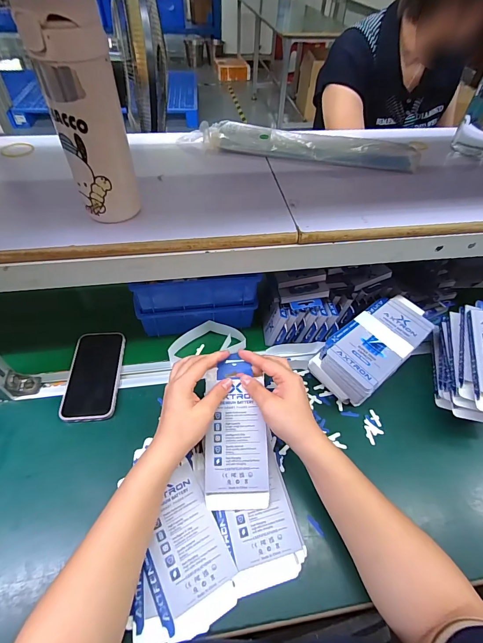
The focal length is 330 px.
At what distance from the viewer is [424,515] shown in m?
0.41

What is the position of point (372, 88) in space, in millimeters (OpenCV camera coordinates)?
(326, -580, 820)

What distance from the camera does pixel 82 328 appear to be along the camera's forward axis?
32.81 inches

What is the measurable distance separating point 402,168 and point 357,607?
566 millimetres

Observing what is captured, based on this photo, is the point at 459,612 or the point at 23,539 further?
the point at 23,539

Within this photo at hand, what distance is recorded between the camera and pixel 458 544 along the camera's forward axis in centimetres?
39.4

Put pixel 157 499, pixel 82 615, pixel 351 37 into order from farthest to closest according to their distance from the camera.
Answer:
pixel 351 37 → pixel 157 499 → pixel 82 615

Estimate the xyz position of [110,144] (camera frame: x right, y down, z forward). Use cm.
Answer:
(-13.1, -17.7, 33.0)

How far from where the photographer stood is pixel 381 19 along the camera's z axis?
77.7cm

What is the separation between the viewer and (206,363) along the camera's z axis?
0.41 m

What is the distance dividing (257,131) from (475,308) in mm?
432

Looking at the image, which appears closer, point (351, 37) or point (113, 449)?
point (113, 449)

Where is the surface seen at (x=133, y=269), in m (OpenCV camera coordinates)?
(-0.152, -0.073, 0.463)

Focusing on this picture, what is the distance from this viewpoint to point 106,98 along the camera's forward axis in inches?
11.86

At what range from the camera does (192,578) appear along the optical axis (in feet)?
1.18

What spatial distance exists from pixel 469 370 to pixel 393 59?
0.78 metres

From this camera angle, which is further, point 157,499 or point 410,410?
point 410,410

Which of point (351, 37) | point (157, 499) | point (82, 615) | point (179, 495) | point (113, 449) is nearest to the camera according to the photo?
point (82, 615)

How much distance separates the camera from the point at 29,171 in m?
0.55

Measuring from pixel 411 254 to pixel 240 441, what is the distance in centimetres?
32.8

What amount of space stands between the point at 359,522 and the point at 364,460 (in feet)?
0.39

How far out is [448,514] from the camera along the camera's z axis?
414 mm

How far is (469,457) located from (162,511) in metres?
0.42
